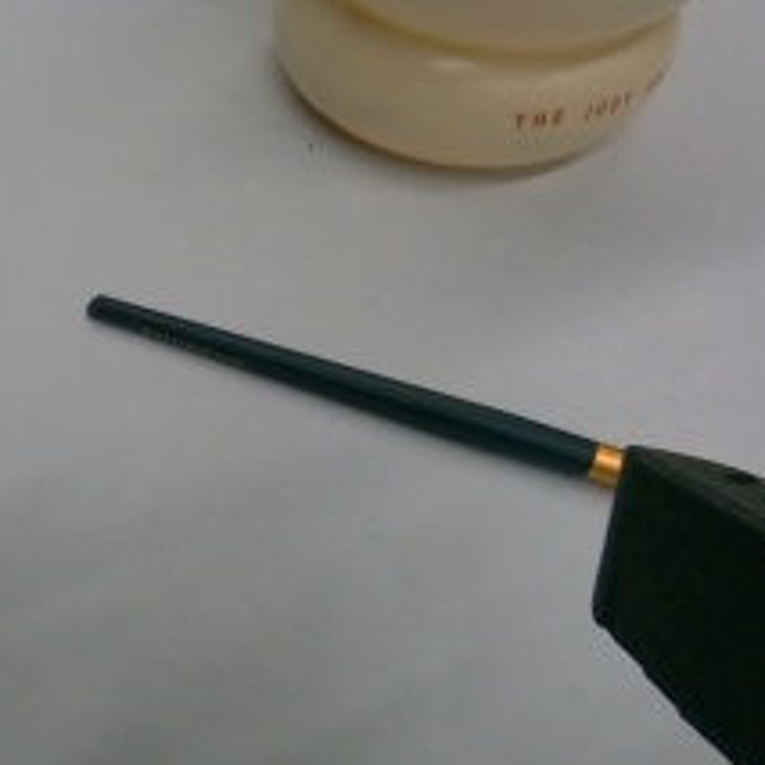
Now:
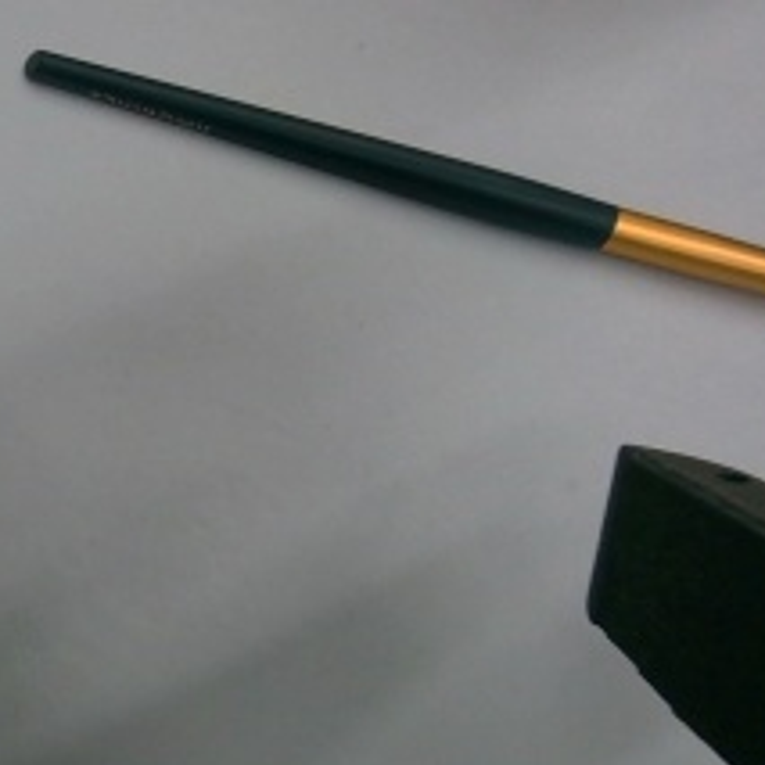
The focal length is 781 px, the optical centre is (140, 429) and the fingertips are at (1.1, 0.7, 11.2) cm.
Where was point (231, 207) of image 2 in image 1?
[261, 429]
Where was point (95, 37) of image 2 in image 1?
[146, 285]
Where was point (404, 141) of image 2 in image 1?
[415, 382]
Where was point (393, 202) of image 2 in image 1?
[403, 432]
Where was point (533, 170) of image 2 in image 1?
[522, 409]
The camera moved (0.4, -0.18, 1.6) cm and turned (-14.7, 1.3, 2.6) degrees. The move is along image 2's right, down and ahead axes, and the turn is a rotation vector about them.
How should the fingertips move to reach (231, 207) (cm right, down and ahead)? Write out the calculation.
Match in image 1: (261, 429)
Lens distortion: small, but the shift is too small to rely on once the turn is undone
Depth by eye ≈ 13.7 cm
Right of the camera = (x - centre x) · depth / focal length = (231 - 140) · 13.7 / 781 = 1.6 cm
Down from the camera = (y - centre y) · depth / focal length = (207 - 429) · 13.7 / 781 = -3.9 cm
Offset = (right, down, depth) - fingertips = (1.6, -3.9, 13.7) - (1.1, 0.7, 11.2) = (0.5, -4.6, 2.5) cm
If I closed now, would that point be between the fingertips? no
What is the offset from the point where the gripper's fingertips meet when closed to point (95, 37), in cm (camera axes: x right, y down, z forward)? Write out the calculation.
Match in image 1: (146, 285)
Lens distortion: small, but the shift is too small to rely on once the turn is undone
Depth by eye ≈ 14.9 cm
Right of the camera = (x - centre x) · depth / focal length = (95 - 140) · 14.9 / 781 = -0.9 cm
Down from the camera = (y - centre y) · depth / focal length = (37 - 429) · 14.9 / 781 = -7.5 cm
Offset = (right, down, depth) - fingertips = (-0.9, -7.5, 14.9) - (1.1, 0.7, 11.2) = (-2.0, -8.2, 3.7) cm
If I closed now, would that point be between the fingertips? no
